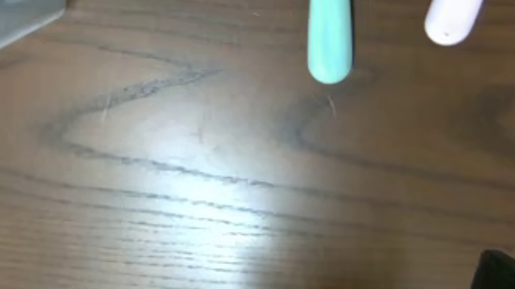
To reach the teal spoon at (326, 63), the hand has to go right.
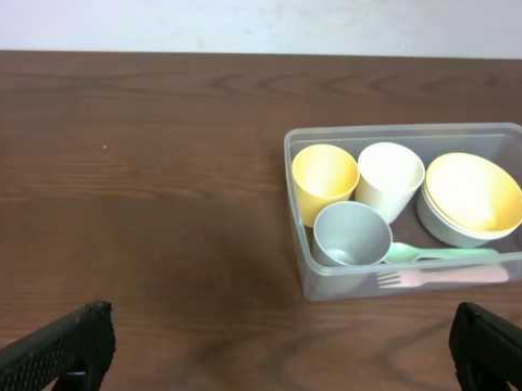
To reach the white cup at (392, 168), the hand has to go right.
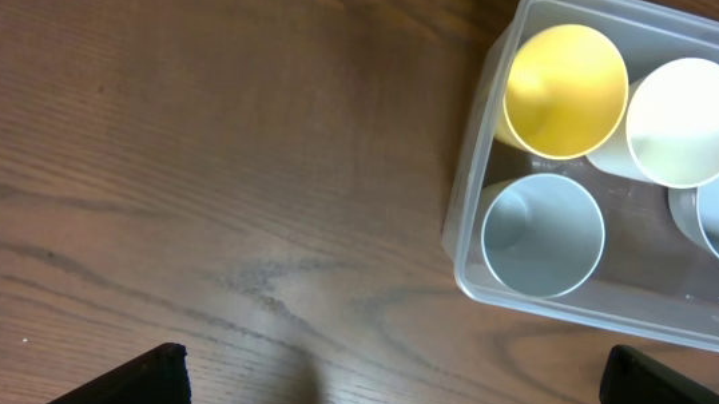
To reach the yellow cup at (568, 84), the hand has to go right.
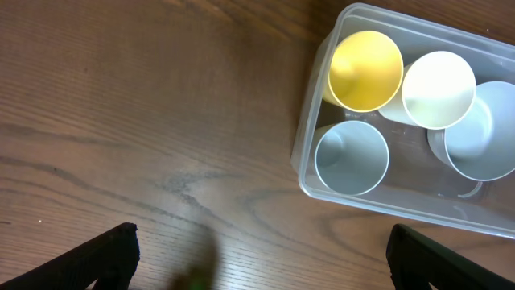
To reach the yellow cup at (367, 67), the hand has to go right.
